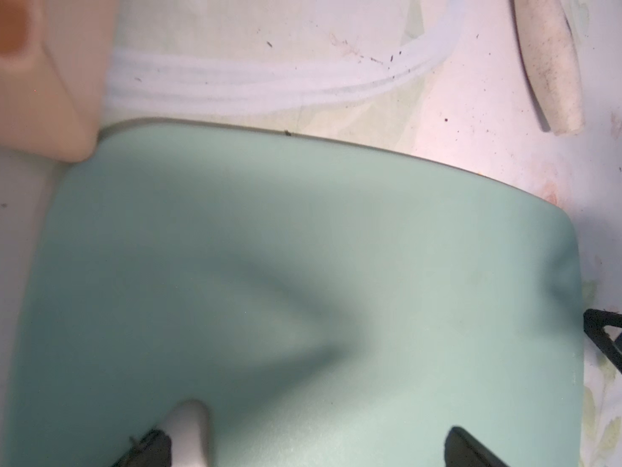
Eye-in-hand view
[request] the move, not forward, that aims the claw at the pale green cutting board seen at (x=339, y=290)?
[reply] Right by 0.5 inches, then up by 0.8 inches
[request] Looking at this photo, what's the depth of the pale green cutting board seen at (x=339, y=290)?
[reply] 5.0 inches
